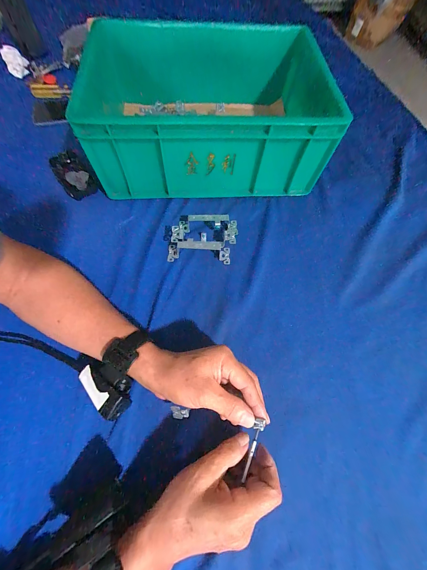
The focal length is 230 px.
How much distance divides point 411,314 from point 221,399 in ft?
1.11

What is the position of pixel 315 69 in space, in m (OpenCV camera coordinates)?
(0.201, -0.422, 0.459)

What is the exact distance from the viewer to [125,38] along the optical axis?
1.553 ft

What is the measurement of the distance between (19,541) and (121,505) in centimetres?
11.3

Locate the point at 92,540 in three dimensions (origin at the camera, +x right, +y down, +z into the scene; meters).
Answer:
(-0.122, 0.258, 0.237)

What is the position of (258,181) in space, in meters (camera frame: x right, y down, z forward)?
(0.084, -0.192, 0.434)

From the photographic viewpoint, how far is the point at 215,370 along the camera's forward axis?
25.7 cm

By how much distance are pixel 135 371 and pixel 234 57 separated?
68.5 centimetres

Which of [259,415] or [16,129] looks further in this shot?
[16,129]

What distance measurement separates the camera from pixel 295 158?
0.39 m

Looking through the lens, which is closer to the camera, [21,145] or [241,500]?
[241,500]

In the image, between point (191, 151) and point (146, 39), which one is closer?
point (191, 151)

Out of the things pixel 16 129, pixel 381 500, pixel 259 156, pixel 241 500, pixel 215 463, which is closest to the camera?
pixel 241 500

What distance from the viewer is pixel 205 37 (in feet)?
1.51

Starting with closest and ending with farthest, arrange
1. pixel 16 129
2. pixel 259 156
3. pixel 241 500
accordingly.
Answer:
pixel 241 500 → pixel 259 156 → pixel 16 129

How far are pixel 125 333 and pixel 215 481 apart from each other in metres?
0.18

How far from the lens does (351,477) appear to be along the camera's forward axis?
0.960 ft

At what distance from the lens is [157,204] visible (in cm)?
44.5

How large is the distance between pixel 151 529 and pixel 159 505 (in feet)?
0.06

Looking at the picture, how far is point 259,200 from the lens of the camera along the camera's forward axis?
0.46m

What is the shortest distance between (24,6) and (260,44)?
59.2 centimetres

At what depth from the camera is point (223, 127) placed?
0.33 metres

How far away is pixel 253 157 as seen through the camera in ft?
1.27
